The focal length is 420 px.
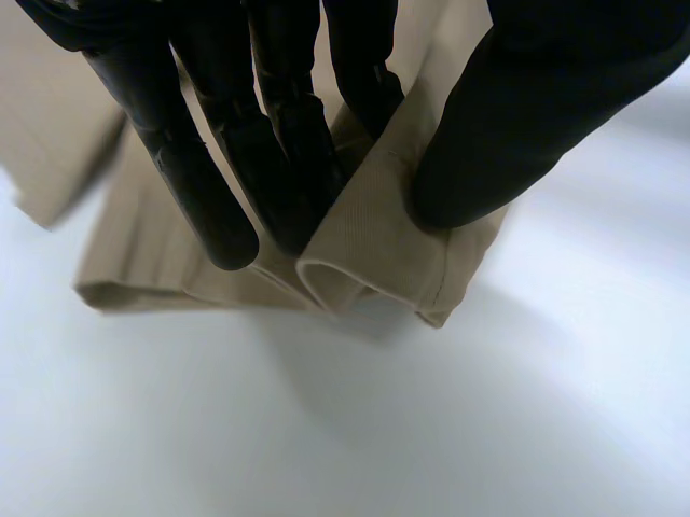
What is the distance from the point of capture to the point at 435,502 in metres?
0.20

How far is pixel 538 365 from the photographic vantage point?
21.0 cm

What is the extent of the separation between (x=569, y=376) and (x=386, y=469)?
0.331 ft

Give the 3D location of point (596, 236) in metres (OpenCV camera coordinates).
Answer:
(0.133, -0.014, 0.223)

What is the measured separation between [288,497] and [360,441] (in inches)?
1.82

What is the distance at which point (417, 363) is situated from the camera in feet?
0.73

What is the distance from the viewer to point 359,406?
0.725 ft

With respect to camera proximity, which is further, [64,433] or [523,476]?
[64,433]

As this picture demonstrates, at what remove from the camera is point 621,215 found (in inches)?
8.82

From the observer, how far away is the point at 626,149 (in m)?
0.23

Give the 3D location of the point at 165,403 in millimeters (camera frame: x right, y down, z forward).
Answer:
(-104, 81, 242)

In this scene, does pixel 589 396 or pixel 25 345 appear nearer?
pixel 589 396

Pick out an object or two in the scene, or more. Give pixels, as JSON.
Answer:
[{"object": "shorts", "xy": [367, 248]}]

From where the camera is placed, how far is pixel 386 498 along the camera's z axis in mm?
204

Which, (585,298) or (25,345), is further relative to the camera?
(25,345)

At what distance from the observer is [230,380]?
23.9 centimetres

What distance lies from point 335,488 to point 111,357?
15.6 centimetres

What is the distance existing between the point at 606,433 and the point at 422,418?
85 millimetres
